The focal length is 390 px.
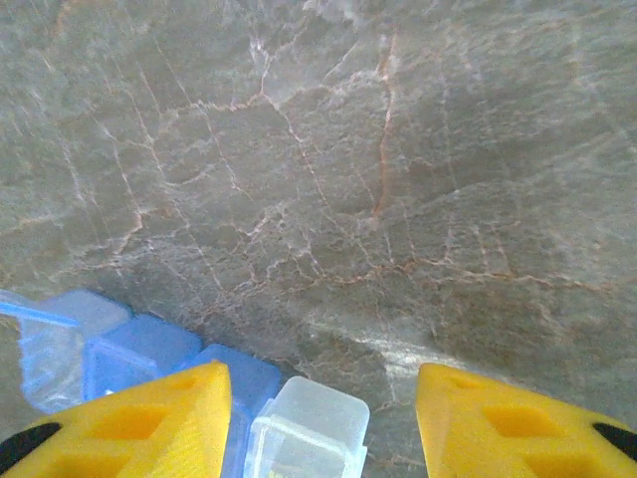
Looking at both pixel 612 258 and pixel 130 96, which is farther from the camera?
pixel 130 96

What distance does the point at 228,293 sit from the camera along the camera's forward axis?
0.398ft

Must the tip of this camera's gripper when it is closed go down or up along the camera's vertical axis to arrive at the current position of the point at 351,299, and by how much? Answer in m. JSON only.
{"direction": "up", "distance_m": 0.018}

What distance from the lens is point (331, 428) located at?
99 mm

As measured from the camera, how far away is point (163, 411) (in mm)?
69

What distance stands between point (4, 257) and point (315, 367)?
0.132 m

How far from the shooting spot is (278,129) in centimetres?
10.3

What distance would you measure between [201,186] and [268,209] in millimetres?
22

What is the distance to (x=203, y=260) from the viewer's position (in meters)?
0.121

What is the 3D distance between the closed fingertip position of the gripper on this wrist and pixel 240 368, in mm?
36

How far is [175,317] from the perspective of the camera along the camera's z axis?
0.429 ft

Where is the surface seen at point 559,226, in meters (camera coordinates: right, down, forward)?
(0.054, -0.002, 0.087)

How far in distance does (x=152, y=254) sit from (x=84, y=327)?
31 millimetres

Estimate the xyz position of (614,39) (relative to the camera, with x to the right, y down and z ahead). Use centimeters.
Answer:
(5.7, -3.9, 7.6)

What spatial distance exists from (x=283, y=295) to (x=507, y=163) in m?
0.069

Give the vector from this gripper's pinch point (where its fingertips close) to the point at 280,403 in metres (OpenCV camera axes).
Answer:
(-0.012, 0.010, 0.011)

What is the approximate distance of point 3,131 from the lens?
136 mm

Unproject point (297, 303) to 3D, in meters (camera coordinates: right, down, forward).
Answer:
(-0.007, 0.020, 0.114)

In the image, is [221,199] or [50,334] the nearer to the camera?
[221,199]

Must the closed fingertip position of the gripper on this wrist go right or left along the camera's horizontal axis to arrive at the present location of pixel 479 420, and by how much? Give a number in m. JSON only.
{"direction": "right", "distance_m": 0.026}

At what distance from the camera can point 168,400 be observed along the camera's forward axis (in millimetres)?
71

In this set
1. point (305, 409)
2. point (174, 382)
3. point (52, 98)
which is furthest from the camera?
point (52, 98)

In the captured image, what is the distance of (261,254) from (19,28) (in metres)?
0.106

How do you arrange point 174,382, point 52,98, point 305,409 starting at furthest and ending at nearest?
point 52,98, point 305,409, point 174,382

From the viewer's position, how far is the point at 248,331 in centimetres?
12.2

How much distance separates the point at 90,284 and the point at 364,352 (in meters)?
0.102

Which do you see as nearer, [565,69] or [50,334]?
[565,69]
